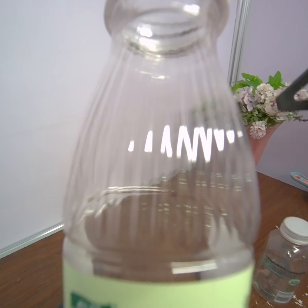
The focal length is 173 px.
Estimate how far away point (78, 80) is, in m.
0.430
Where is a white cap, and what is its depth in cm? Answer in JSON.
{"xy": [297, 231], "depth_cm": 26.6}
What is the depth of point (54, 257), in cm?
45.3
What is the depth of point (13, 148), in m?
0.419
